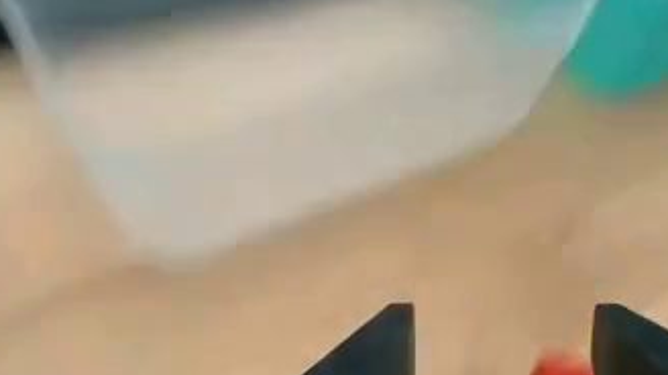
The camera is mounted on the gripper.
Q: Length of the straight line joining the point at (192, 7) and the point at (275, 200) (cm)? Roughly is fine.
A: 11
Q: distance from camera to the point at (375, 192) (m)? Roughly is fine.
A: 0.24
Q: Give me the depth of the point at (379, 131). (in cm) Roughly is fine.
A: 22
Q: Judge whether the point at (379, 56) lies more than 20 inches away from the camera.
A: no
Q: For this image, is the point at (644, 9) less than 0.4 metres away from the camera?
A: yes
